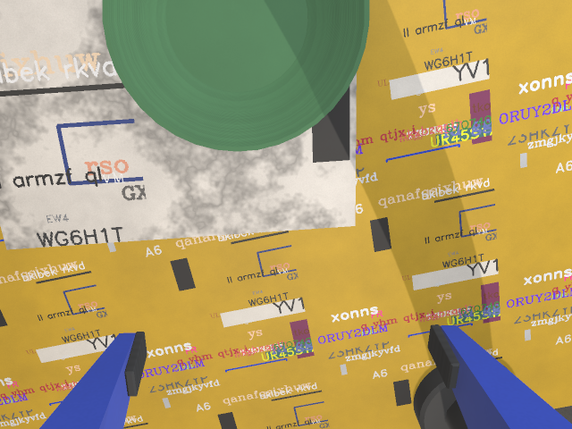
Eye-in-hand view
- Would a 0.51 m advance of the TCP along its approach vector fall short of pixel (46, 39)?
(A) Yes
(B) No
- (B)
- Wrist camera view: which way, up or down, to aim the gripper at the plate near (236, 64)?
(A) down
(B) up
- (B)
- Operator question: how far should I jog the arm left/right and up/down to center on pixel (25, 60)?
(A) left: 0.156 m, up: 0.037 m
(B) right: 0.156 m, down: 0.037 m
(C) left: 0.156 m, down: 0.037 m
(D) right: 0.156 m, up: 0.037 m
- (A)
